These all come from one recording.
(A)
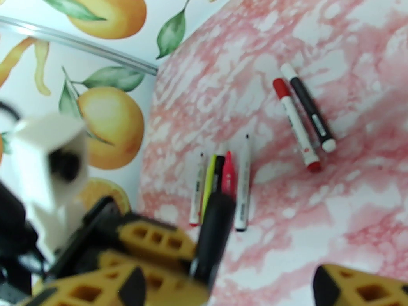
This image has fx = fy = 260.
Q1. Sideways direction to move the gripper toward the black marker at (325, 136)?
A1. Right.

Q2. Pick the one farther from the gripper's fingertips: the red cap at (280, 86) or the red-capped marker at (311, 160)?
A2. The red cap.

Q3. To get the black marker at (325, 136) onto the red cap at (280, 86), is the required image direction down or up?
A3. Up.

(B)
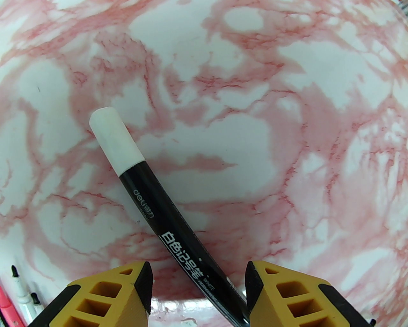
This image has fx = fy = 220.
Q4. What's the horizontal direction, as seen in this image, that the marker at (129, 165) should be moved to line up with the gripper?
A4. Right.

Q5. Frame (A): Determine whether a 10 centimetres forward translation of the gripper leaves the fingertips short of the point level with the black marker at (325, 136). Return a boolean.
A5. True

